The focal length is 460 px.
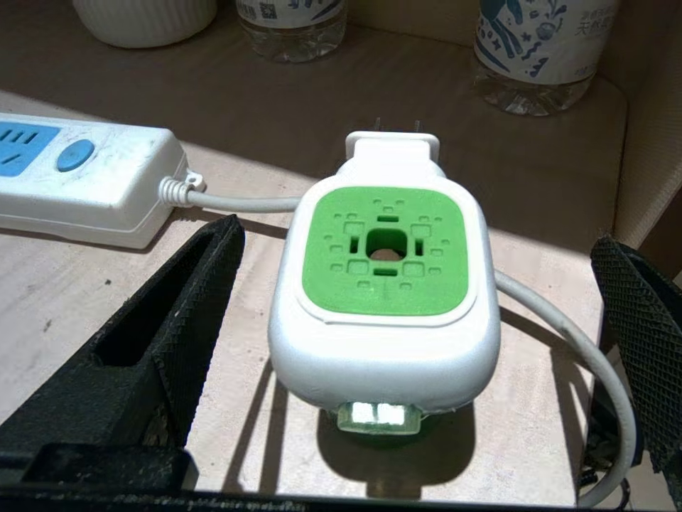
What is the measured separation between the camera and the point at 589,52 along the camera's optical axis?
22.5cm

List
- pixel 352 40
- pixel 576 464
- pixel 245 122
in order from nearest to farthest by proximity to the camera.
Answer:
pixel 576 464, pixel 245 122, pixel 352 40

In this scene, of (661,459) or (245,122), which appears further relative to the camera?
(245,122)

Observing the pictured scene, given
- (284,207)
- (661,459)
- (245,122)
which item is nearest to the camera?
(661,459)

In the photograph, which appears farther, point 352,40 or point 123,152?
point 352,40

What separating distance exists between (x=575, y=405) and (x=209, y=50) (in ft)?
1.035

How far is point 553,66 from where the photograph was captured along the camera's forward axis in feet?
0.751

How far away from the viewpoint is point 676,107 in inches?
6.44

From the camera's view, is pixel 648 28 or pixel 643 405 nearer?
pixel 643 405

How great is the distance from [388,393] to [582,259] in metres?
0.148

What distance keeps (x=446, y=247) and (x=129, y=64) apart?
0.996 feet

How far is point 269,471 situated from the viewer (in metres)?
0.156

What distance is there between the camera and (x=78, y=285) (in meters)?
0.210

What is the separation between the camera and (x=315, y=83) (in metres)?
0.296

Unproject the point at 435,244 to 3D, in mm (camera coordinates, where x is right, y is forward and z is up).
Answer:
(22, 103, 3)

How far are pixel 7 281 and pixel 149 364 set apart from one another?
0.185 meters

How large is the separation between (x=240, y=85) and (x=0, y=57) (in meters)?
0.178

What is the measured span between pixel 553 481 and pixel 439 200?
0.346ft

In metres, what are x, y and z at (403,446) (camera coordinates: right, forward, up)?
(0.022, 0.156, -0.066)

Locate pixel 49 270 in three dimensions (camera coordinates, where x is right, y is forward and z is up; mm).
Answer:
(-131, 216, -7)

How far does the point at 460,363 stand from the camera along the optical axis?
0.295 feet

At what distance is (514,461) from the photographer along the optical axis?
0.150 m

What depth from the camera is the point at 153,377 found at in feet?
0.243
